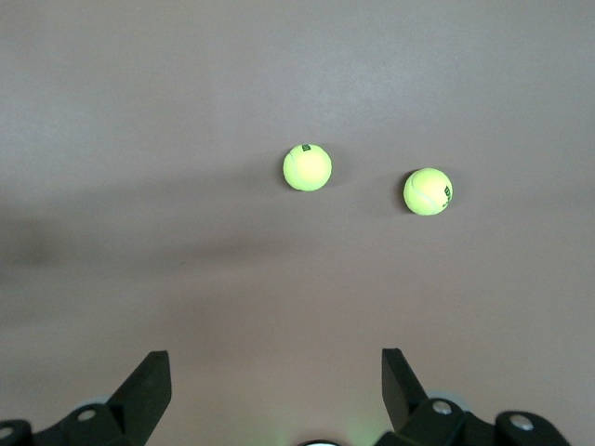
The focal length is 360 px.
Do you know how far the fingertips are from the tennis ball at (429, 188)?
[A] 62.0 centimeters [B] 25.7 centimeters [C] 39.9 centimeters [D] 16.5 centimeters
C
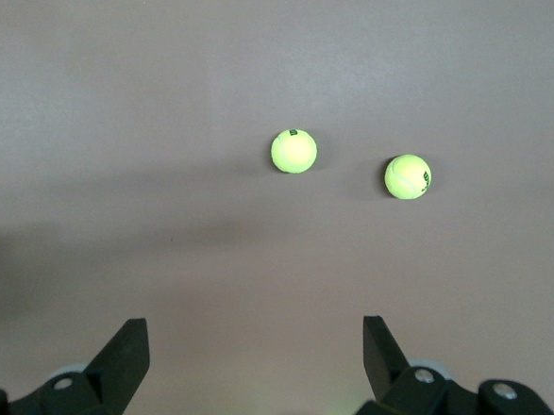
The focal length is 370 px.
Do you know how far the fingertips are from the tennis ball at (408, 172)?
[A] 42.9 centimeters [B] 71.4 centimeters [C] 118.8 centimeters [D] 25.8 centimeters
A
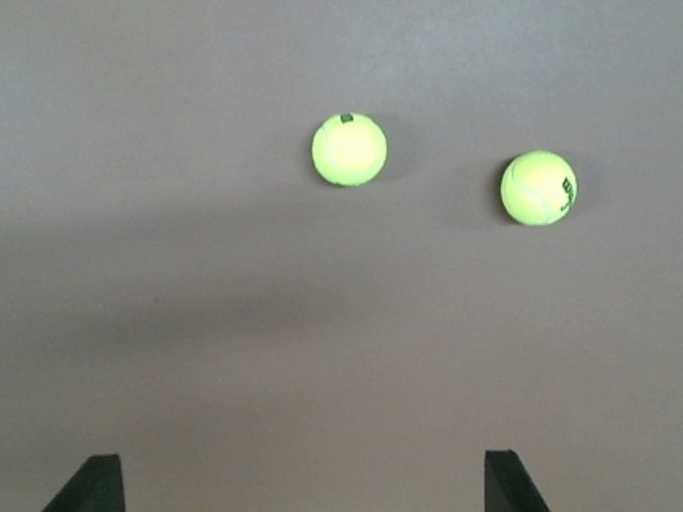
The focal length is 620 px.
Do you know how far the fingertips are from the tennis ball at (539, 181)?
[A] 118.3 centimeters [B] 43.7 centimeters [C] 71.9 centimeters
B
